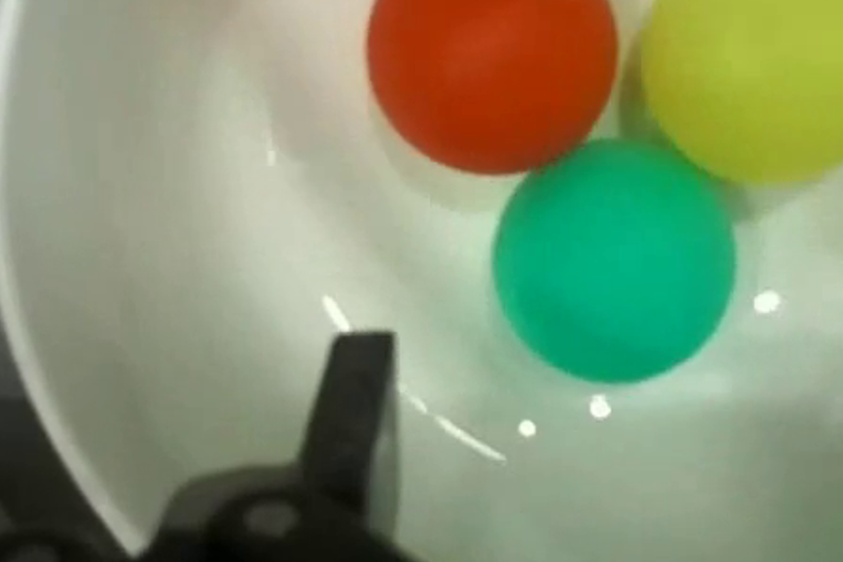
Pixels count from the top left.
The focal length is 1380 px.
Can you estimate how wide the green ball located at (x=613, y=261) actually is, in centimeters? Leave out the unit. 3.9
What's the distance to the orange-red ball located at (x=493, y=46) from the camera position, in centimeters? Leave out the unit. 20.9
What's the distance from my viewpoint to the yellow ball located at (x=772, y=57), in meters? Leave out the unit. 0.209
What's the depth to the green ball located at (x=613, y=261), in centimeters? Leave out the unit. 21.6
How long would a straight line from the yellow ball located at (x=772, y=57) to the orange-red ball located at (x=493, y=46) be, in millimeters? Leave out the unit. 42
